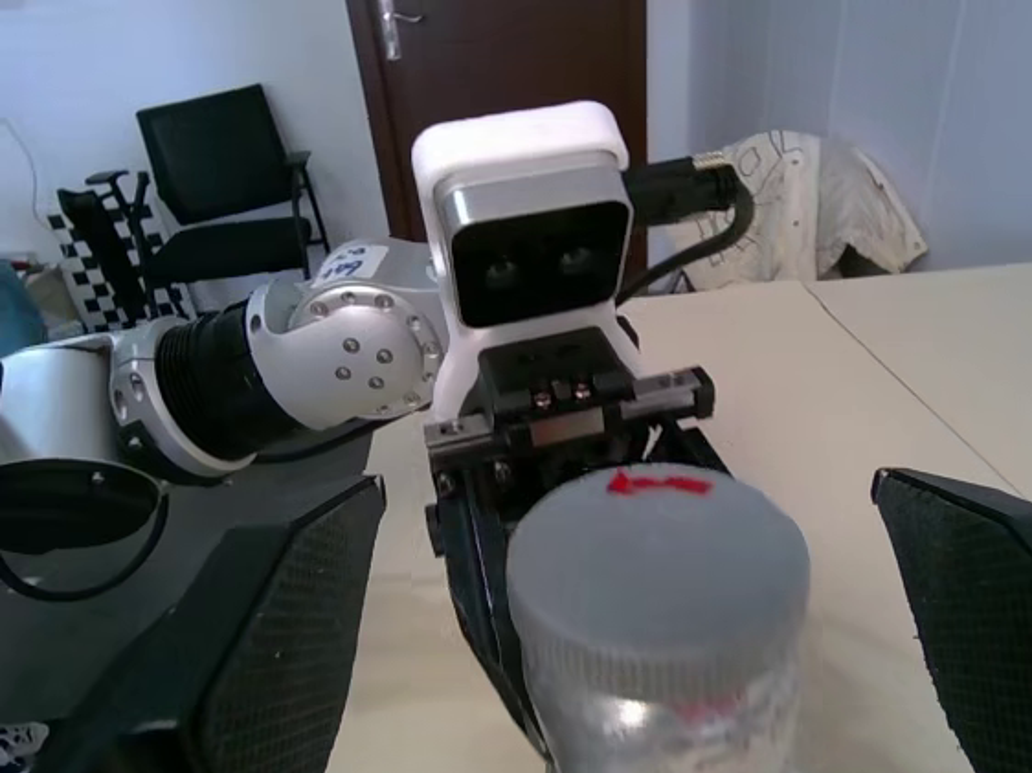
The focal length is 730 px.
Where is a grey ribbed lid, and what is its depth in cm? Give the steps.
Pixel: (654, 588)
Opposite edges: (509, 583), (807, 583)
Span in pixels = 807 - 509 = 298 px
Actual span ~ 4.5 cm
Distance from the camera = focal length * actual span / span in pixels = 730 * 4.5 / 298 = 11.0 cm
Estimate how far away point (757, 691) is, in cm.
10.7
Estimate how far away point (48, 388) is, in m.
0.26
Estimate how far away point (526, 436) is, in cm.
17.7
